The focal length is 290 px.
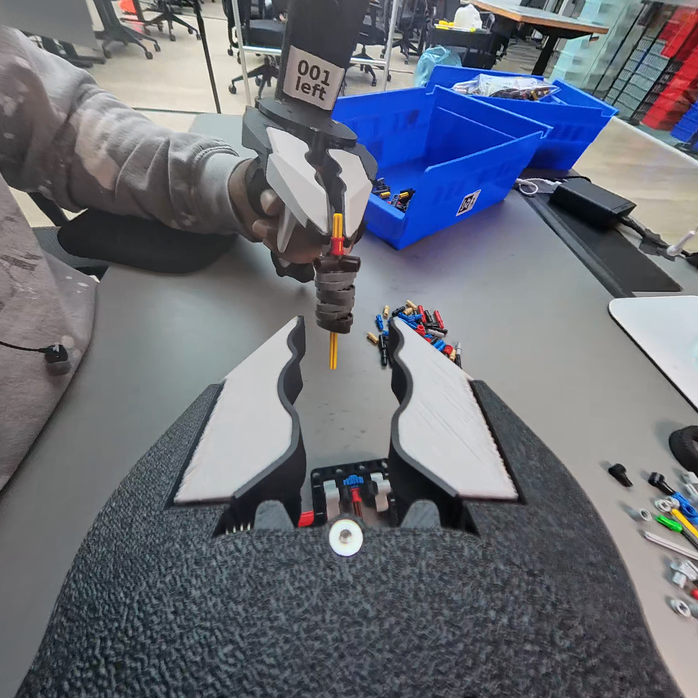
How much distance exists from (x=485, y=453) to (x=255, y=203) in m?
0.261

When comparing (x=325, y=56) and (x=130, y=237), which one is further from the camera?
(x=130, y=237)

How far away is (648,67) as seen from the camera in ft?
11.513

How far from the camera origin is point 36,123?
10.48 inches

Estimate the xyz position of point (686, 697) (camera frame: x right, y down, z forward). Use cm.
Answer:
(17.9, 18.5, 15.5)

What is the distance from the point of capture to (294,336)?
0.390 feet

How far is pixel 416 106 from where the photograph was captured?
48.4 cm

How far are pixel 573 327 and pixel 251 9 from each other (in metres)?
3.742

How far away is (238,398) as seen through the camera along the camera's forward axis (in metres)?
0.087

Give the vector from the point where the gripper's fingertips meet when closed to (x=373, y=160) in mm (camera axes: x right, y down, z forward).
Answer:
(18, -124, 63)

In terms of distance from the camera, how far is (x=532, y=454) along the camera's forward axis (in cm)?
7.1

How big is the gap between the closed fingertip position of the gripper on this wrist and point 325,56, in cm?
19.2

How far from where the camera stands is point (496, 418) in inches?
3.18

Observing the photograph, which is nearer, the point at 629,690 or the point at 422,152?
the point at 629,690

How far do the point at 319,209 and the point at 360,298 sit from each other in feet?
0.563

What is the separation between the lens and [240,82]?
2956 mm

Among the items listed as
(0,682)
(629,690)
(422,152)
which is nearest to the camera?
(629,690)

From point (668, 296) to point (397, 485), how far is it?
1.638 feet

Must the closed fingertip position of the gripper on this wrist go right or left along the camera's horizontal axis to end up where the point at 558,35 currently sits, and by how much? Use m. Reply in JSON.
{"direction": "right", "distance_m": 1.657}

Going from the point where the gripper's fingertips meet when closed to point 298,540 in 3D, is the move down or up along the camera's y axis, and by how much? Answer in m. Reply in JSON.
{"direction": "down", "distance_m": 0.048}

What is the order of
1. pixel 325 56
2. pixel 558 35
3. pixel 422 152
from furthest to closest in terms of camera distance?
pixel 558 35, pixel 422 152, pixel 325 56

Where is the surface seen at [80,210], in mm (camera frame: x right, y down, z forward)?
(-312, -161, 340)

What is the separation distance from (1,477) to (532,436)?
27.1cm

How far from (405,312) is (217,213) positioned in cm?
21.1

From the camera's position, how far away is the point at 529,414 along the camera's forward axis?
250 millimetres

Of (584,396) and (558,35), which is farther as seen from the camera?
(558,35)

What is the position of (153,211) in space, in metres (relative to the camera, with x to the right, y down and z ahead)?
(-0.208, -0.146, 0.311)
